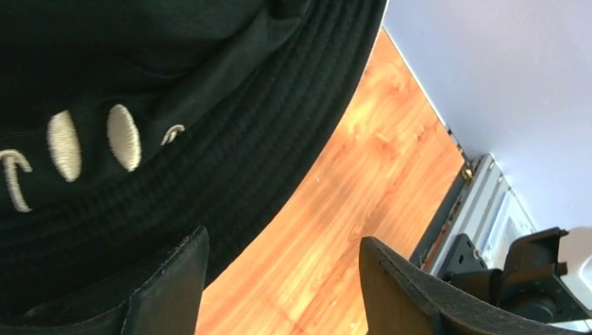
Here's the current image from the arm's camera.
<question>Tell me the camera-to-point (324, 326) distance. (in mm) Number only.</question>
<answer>364</answer>
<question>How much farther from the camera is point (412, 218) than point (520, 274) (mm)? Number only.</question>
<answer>106</answer>
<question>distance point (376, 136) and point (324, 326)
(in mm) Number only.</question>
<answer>248</answer>
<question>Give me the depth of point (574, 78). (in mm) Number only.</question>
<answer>596</answer>
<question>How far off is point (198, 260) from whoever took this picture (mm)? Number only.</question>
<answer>132</answer>
